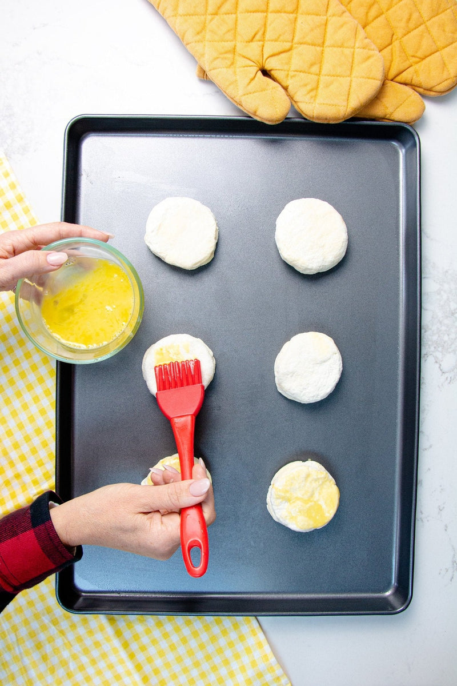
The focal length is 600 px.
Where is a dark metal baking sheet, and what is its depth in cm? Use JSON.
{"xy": [245, 363], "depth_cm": 57.9}
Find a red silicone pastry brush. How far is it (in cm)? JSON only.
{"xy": [183, 425], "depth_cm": 52.4}
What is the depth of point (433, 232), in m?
0.596
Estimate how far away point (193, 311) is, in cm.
57.9
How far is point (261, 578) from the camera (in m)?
0.580
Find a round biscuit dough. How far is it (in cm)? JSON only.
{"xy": [311, 235], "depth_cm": 56.2}
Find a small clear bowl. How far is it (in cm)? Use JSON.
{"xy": [65, 278], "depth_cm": 53.9}
